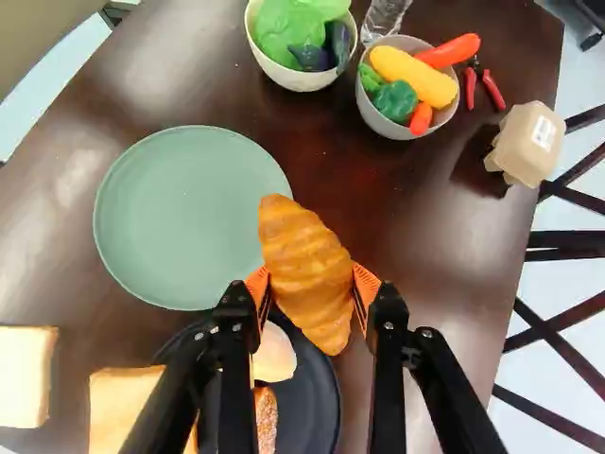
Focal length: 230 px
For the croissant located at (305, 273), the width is 6.3 cm.
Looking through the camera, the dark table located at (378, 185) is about 38.0 cm away.
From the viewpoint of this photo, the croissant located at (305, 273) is 15.7 cm away.
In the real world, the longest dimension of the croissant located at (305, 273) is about 13.2 cm.
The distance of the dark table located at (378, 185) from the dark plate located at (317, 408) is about 34.3 cm.
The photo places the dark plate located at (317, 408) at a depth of 30.3 cm.
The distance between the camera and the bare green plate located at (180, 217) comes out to 32.3 cm.
